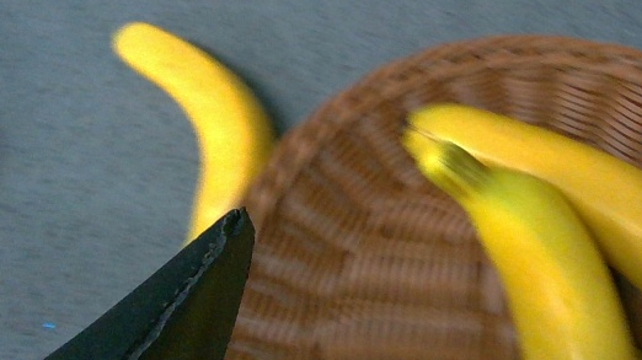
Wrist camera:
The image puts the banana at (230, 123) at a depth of 26.8 cm.
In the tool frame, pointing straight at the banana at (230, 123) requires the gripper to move down.
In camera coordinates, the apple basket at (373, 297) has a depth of 23.1 cm.
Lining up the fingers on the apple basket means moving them 1.8 cm left and 12.4 cm down.
